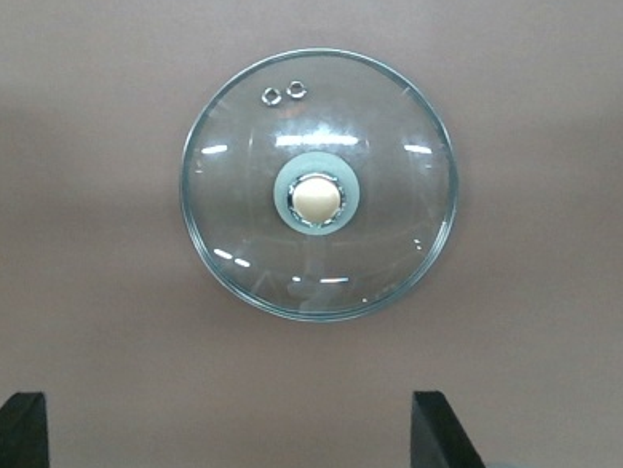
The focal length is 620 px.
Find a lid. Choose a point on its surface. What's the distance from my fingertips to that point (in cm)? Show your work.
Where the fingertips would meet: pixel (231, 405), depth ~ 16.4 cm
Lid: pixel (318, 184), depth ~ 51.3 cm
Ahead = object depth - fingertip depth = 51.3 - 16.4 = 34.9 cm
Right of the fingertips ~ 5.0 cm
Down from the fingertips ~ -5.1 cm
Straight-line distance = sqrt(ahead**2 + right**2 + down**2) = sqrt(34.9**2 + 5.0**2 + (-5.1)**2) = 35.6 cm
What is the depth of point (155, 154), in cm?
54.5
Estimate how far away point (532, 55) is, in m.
0.515
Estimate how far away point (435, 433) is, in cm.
12.7
